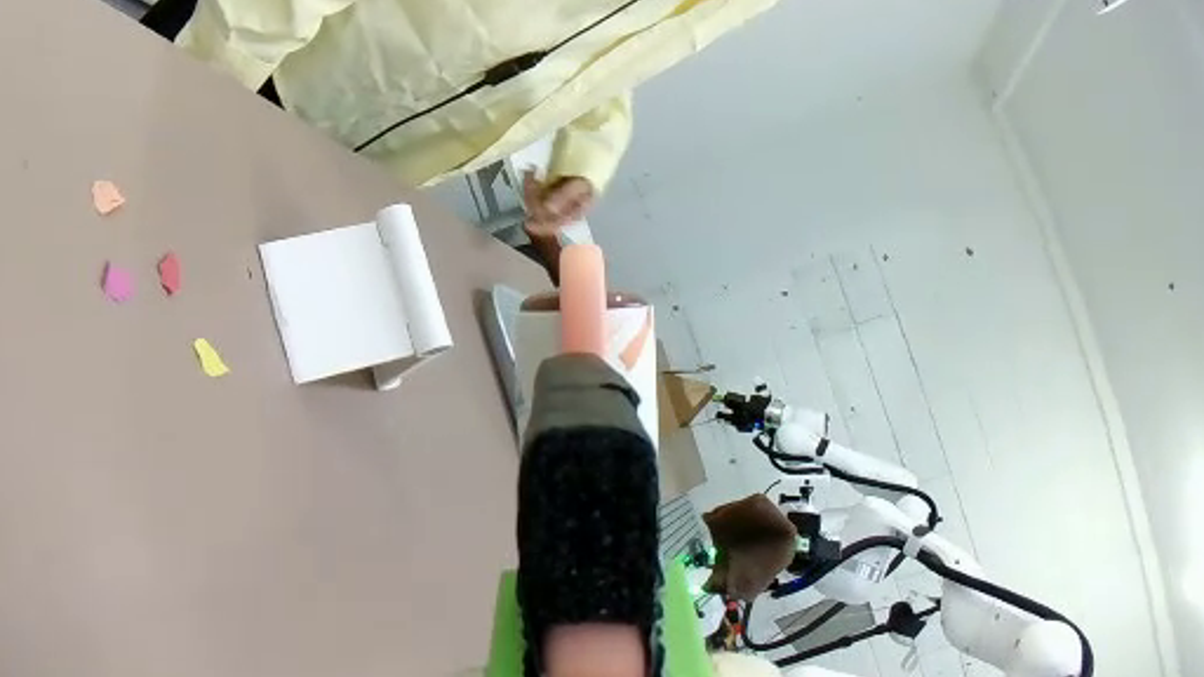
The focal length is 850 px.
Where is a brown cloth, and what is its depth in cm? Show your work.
Position in the image: (753, 534)
Opposite edges: (716, 547), (796, 545)
Apparent span = sqrt((796 - 716)**2 + (547 - 545)**2) = 80 px
True span ~ 11.5 cm
Distance = focal length * true span / apparent span = 850 * 11.5 / 80 = 122.2 cm
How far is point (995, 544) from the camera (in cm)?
357.6
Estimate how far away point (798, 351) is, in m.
3.927
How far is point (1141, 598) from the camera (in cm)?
329.0
